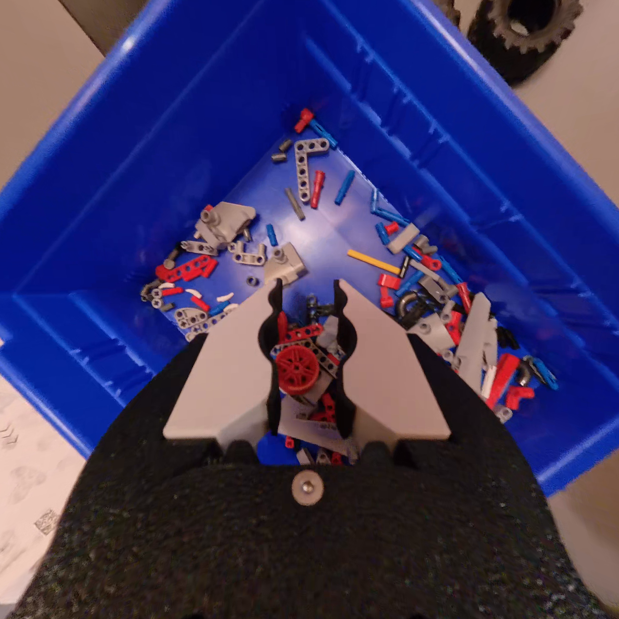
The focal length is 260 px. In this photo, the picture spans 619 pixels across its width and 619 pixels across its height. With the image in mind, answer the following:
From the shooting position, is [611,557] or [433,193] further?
[611,557]

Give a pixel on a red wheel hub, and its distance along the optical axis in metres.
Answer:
[296,368], 0.181 metres

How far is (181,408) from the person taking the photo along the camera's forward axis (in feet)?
0.226

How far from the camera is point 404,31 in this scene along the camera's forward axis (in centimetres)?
9.3

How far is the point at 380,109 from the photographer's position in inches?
5.08

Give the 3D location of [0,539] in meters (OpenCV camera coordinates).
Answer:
(-0.182, 0.136, 0.153)

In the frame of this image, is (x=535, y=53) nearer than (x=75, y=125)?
No

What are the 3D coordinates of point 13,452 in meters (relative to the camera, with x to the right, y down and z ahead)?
(-0.187, 0.091, 0.164)

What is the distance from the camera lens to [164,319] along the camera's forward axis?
0.664 feet

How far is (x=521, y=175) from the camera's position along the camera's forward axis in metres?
0.099

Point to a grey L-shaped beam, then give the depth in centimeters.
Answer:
(302,161), 18.5 centimeters

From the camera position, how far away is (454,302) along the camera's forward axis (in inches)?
7.18

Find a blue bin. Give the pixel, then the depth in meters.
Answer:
(140, 187), 0.135 meters

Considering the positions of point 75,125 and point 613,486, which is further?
point 613,486

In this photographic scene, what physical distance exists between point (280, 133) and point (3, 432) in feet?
0.877

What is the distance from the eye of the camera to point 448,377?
0.257 feet

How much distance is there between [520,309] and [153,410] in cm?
19.4

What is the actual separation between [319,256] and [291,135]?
0.289 ft

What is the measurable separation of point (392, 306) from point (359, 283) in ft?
0.097

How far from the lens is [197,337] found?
9.4 centimetres

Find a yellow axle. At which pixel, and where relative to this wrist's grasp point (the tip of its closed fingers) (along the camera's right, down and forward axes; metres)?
[371, 261], offset (0.045, -0.020, 0.034)
